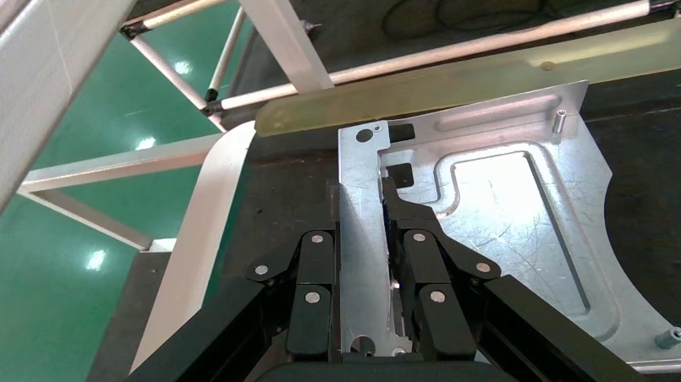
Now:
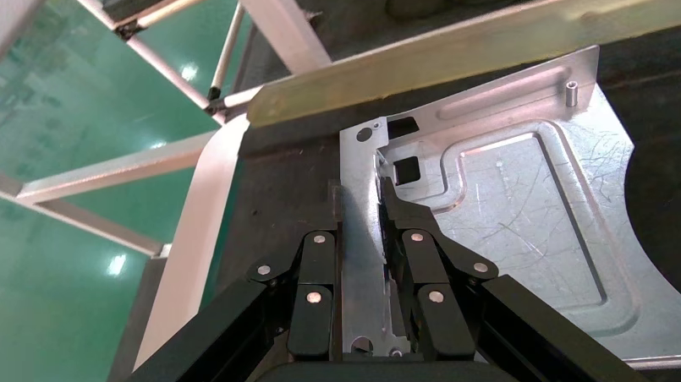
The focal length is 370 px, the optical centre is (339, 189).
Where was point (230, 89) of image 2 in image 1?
[227, 90]
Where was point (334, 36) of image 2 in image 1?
[331, 48]
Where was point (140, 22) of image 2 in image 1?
[146, 23]
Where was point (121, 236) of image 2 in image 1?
[112, 229]
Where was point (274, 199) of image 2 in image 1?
[276, 201]
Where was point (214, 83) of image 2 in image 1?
[212, 85]
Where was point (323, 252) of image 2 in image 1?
on the gripper
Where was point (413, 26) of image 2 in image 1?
[407, 45]
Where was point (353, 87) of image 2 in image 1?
[351, 107]
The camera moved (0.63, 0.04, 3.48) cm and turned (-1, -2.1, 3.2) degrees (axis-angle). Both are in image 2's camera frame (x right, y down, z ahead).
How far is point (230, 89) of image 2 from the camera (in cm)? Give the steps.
In image 1: (227, 90)
Lens distortion: small
Without the rotation = (227, 90) rotated by (1, 2.1, -3.2) degrees = (236, 90)
Disparity in x = 236 - 230 = 6 px, too small to triangulate
Depth: about 108.7 cm
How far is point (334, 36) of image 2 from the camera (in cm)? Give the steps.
In image 1: (331, 48)
Lens distortion: small
Without the rotation = (331, 48) rotated by (1, 2.1, -3.2) degrees = (336, 41)
Disparity in y = 41 - 36 = 5 px, too small to triangulate
Depth: about 97.3 cm
